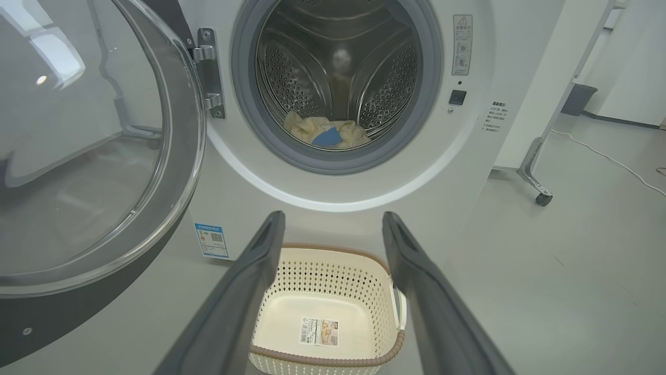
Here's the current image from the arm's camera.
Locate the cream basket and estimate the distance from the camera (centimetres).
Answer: 375,271, 53.7 cm
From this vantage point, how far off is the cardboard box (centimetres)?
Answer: no cardboard box in view
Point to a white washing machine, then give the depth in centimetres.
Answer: 468,172, 44.5 cm
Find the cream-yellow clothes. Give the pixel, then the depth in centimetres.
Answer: 316,126, 62.9 cm
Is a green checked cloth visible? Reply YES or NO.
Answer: NO
